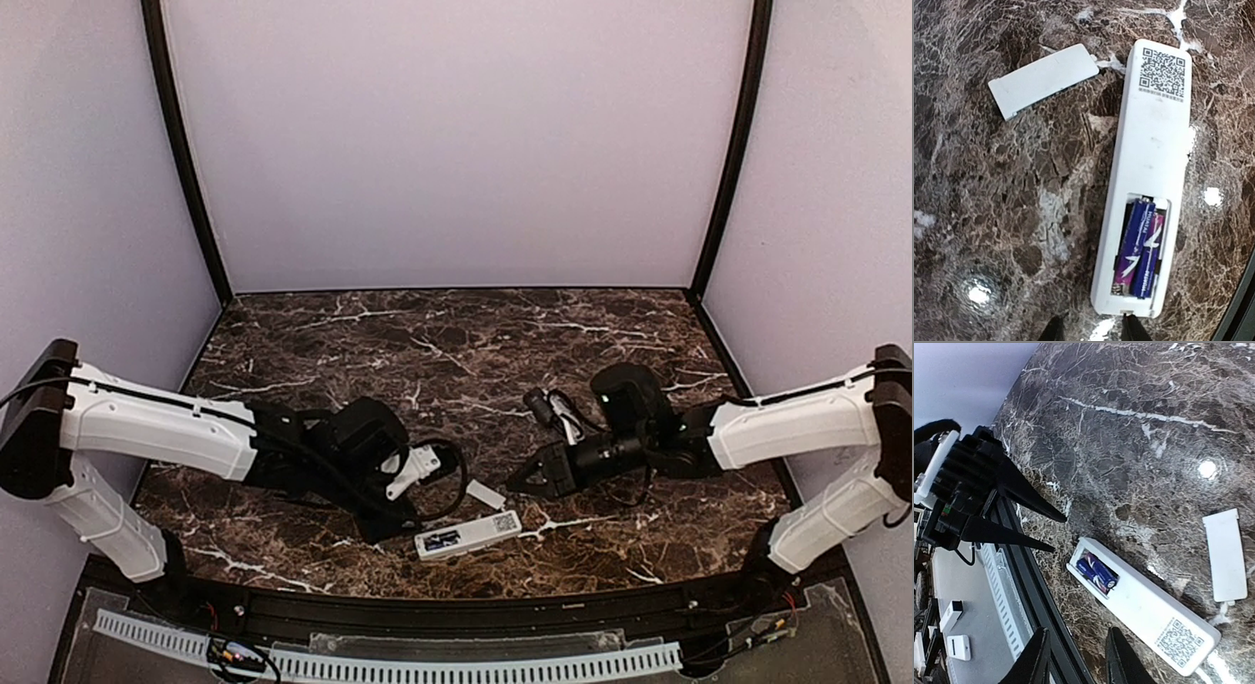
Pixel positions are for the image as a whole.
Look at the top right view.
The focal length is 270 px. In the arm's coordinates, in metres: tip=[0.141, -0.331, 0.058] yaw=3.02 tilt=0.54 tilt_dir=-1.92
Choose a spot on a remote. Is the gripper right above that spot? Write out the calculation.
Remote: at (1149, 144)
Where the gripper would land: (1082, 292)
Error right in the image: about 0.032 m
Error up in the image: about 0.075 m
Image right, in the arm's axes = (cos(yaw), sin(yaw)) = (cos(3.02), sin(3.02)) = (-0.993, 0.121)
Image up, in the arm's axes = (-sin(yaw), cos(yaw)) = (-0.121, -0.993)
Move = error right * image right + error up * image up = 0.032 * (-0.993, 0.121) + 0.075 * (-0.121, -0.993) = (-0.041, -0.071) m
Target = tip + move = (0.141, -0.331) + (-0.041, -0.071) = (0.100, -0.402) m
Length of the move = sqrt((-0.041)^2 + (-0.071)^2) = 0.082 m
Lined up (within 0.02 m)? 0.082 >= 0.02, so no
